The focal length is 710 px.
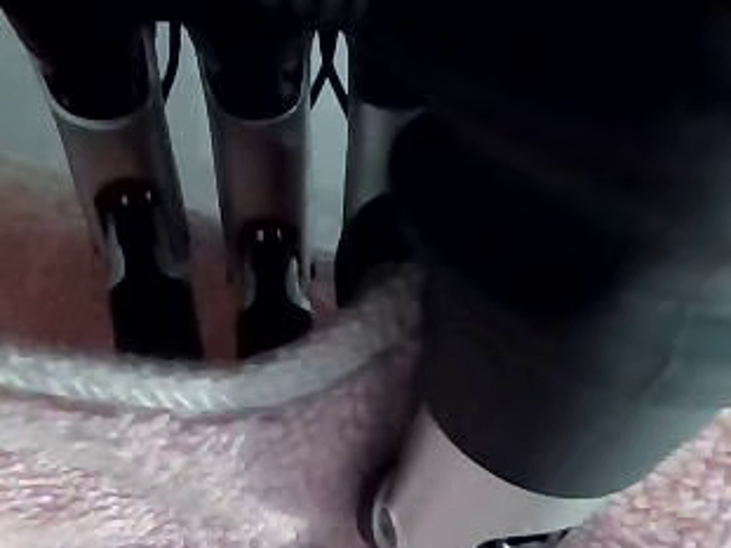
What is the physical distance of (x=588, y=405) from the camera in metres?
0.07

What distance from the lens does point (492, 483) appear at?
78 millimetres

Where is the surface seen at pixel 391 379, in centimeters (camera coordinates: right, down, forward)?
(0.4, 1.6, 10.6)

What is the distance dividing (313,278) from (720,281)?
0.284ft

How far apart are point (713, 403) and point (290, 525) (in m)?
0.08

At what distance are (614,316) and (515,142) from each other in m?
0.02

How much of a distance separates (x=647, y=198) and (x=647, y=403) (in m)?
0.03

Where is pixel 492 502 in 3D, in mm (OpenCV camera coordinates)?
(14, 26, 78)

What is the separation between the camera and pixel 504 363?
0.07m

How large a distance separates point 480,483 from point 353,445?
37 millimetres

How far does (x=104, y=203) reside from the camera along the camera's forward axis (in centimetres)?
11.8

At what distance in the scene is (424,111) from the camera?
72 mm

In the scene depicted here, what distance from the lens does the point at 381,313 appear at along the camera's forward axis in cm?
10.4

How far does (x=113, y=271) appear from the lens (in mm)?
122

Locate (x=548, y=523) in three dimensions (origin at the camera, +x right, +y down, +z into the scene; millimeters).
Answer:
(21, 29, 77)

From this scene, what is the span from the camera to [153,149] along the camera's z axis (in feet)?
0.38

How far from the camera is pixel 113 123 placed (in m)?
0.11
